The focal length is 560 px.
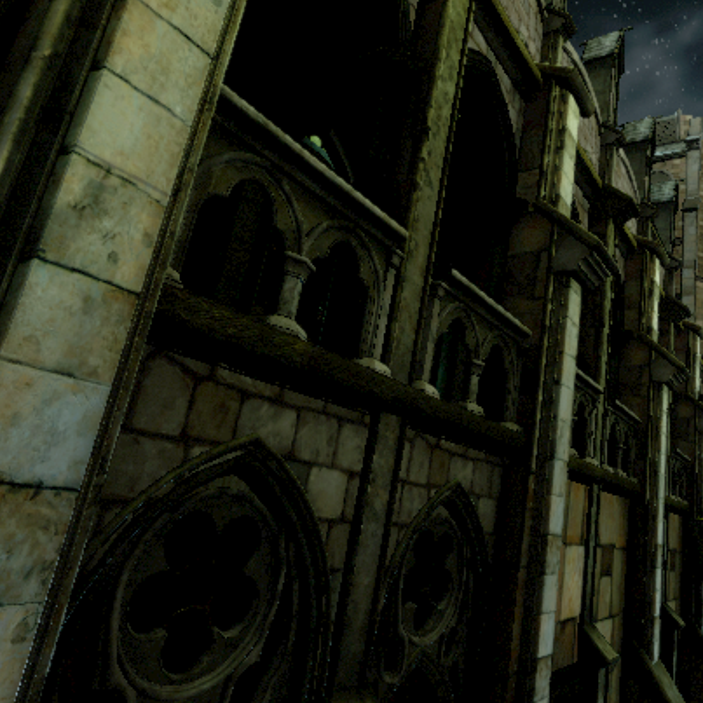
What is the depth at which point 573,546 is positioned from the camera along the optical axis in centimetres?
861

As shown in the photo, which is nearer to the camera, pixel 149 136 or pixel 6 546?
pixel 6 546

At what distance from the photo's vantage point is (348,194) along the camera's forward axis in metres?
4.30

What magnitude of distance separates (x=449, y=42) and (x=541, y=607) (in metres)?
6.33

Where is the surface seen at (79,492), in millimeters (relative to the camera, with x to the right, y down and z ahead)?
(-1178, 612, 2548)

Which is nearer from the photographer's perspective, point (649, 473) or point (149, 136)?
point (149, 136)

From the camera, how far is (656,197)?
30277mm

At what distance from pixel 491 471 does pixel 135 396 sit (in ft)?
14.8

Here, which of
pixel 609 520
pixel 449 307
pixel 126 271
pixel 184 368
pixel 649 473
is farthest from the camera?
pixel 649 473

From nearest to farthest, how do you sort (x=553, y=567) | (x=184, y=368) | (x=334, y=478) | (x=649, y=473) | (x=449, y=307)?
(x=184, y=368) → (x=334, y=478) → (x=449, y=307) → (x=553, y=567) → (x=649, y=473)

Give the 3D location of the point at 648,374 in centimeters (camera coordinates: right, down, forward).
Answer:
(640, 49, 1166)

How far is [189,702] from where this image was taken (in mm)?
3633

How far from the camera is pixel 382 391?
465 cm

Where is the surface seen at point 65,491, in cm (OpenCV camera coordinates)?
(-118, 58, 244)

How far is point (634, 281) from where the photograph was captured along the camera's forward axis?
12.4 metres

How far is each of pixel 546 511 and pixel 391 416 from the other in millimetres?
2859

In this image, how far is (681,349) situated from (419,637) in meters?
15.0

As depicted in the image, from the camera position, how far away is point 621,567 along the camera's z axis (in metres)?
10.7

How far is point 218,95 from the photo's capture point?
340 cm

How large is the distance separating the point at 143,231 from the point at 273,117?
5.40 metres

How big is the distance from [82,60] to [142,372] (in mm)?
1597

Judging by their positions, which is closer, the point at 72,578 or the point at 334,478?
the point at 72,578

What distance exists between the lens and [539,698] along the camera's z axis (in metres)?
6.27
